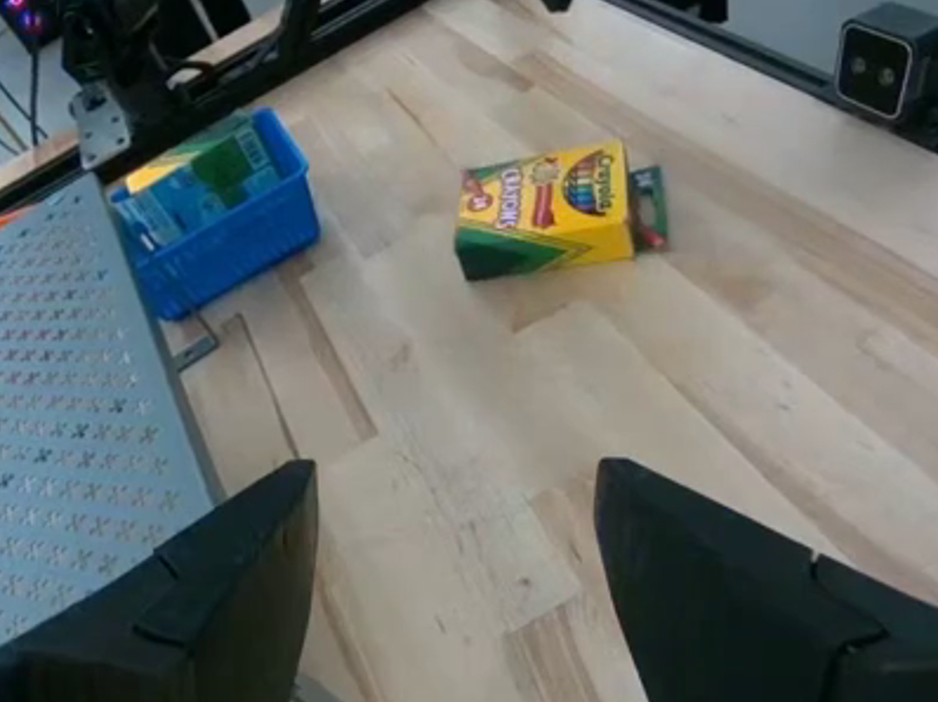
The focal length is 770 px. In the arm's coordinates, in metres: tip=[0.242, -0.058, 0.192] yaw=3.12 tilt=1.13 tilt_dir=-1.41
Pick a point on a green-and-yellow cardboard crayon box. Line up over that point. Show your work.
Green-and-yellow cardboard crayon box: at (543, 206)
Spot straight below the gripper: below the picture
Gap right in the picture ≈ 0.011 m
Gap up in the picture ≈ 0.290 m
Picture right, in the arm's axes = (cos(yaw), sin(yaw)) = (cos(3.12), sin(3.12)) = (-1.000, 0.022)
Picture up, in the arm's axes = (-sin(yaw), cos(yaw)) = (-0.022, -1.000)
Move = gap right · picture right + gap up · picture up = 0.011 · (-1.000, 0.022) + 0.290 · (-0.022, -1.000) = (-0.017, -0.290) m
New position = tip + move = (0.242, -0.058) + (-0.017, -0.290) = (0.225, -0.348) m
Length of the move = √((-0.017)² + (-0.290)²) = 0.290 m
Already lined up (within 0.02 m)? 0.290 ≥ 0.02, so no
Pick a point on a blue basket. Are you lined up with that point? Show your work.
Blue basket: at (267, 229)
Spot straight below the gripper: below the picture
Gap right in the picture ≈ -0.165 m
Gap up in the picture ≈ 0.343 m
Picture right, in the arm's axes = (cos(yaw), sin(yaw)) = (cos(3.12), sin(3.12)) = (-1.000, 0.022)
Picture up, in the arm's axes = (-sin(yaw), cos(yaw)) = (-0.022, -1.000)
Move = gap right · picture right + gap up · picture up = -0.165 · (-1.000, 0.022) + 0.343 · (-0.022, -1.000) = (0.157, -0.347) m
New position = tip + move = (0.242, -0.058) + (0.157, -0.347) = (0.399, -0.405) m
Length of the move = √(0.157² + (-0.347)²) = 0.381 m
Lined up (within 0.02 m)? 0.381 ≥ 0.02, so no
